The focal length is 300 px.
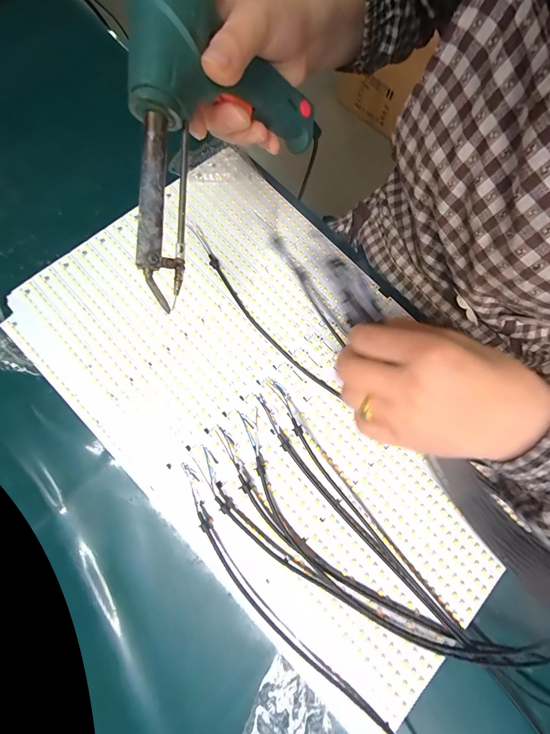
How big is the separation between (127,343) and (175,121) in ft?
0.535

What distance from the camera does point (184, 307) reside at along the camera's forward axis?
261 millimetres

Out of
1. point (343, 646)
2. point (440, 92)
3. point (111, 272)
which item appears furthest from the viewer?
point (111, 272)

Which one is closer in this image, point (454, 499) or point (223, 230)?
point (454, 499)

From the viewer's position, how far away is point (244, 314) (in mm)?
259

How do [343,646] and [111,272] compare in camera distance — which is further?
[111,272]

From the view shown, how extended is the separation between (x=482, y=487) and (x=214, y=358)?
237mm

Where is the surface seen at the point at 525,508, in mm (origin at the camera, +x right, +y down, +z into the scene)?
(158, 87, 187)

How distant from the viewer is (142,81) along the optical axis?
0.487ft

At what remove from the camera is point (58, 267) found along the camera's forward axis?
26.5 cm

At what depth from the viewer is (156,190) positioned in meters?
0.165

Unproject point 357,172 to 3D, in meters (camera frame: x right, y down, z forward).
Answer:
(0.361, -0.857, 1.213)

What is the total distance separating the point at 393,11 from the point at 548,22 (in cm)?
19.6

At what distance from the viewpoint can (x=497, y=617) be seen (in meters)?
0.237

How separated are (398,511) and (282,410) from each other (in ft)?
0.379

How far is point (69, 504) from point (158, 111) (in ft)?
0.917

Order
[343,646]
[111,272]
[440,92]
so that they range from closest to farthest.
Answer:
[440,92] < [343,646] < [111,272]

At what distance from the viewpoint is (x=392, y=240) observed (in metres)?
0.305

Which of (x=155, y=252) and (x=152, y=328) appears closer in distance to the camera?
(x=155, y=252)

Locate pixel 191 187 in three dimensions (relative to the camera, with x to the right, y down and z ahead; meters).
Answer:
(-0.077, -0.171, 0.275)

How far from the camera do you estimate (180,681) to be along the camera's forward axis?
23.9 centimetres

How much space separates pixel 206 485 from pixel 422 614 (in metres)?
0.177

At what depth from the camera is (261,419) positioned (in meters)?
0.245
